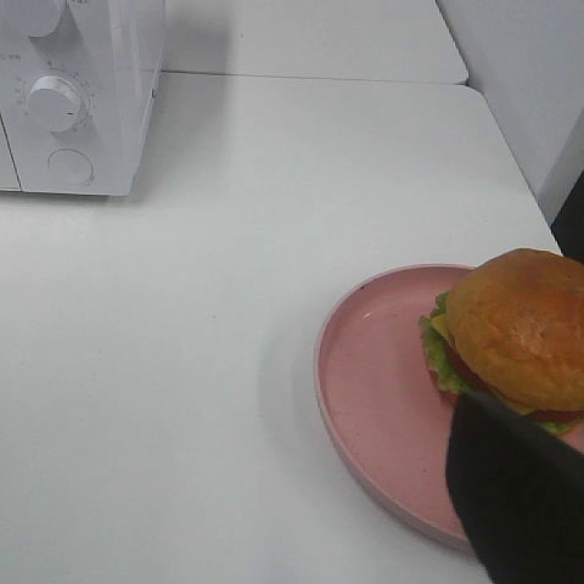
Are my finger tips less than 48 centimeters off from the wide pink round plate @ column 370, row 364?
yes

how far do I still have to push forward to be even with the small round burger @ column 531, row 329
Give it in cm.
approx. 17.5 centimeters

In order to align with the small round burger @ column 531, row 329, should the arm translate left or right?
right

